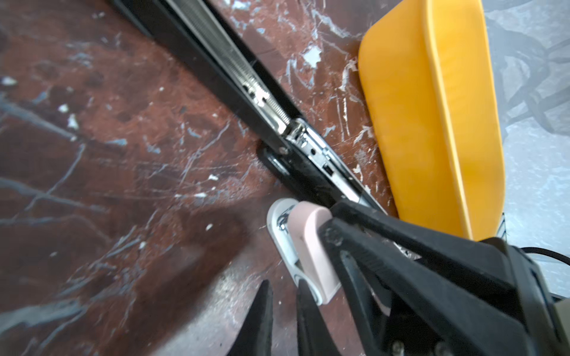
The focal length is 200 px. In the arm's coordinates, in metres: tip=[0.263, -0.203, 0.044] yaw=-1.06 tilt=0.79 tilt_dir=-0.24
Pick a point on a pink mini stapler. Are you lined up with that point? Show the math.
Pink mini stapler: pixel (308, 246)
Where the gripper would land if lowered straight down: (248, 269)
Error right in the image ≈ 0.016 m
Error up in the image ≈ 0.018 m
Image right, in the arm's axes = (cos(yaw), sin(yaw)) = (cos(-1.06), sin(-1.06)) = (0.489, -0.872)
Image up, in the arm's axes = (-sin(yaw), cos(yaw)) = (0.872, 0.489)
Move = error right × image right + error up × image up = 0.016 × (0.489, -0.872) + 0.018 × (0.872, 0.489) = (0.024, -0.005) m
Target = tip + move = (0.263, -0.203) + (0.024, -0.005) = (0.287, -0.208) m
Length of the move = √(0.024² + (-0.005)²) = 0.025 m
Lined up (within 0.02 m)? 0.025 ≥ 0.02, so no
